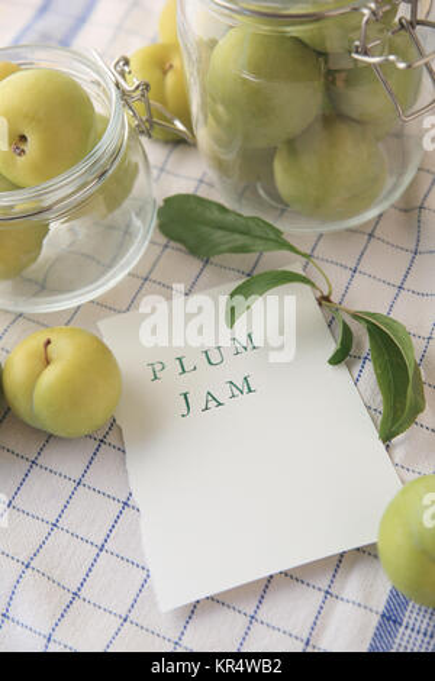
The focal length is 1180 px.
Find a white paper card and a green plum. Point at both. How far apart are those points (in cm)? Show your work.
White paper card: pixel (245, 457), depth ≈ 43.8 cm
Green plum: pixel (263, 87), depth ≈ 43.5 cm
Gap across the image ≈ 13.7 cm
Depth gap = 43.8 - 43.5 = 0.3 cm
Distance = √(gap across the image² + depth gap²) = √(13.7² + 0.3²) = 13.7 cm
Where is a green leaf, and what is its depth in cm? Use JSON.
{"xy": [216, 228], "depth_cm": 47.7}
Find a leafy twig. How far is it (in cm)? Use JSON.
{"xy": [263, 235], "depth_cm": 46.7}
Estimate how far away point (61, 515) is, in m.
0.436
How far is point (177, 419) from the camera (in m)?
0.451
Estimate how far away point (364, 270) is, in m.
0.482
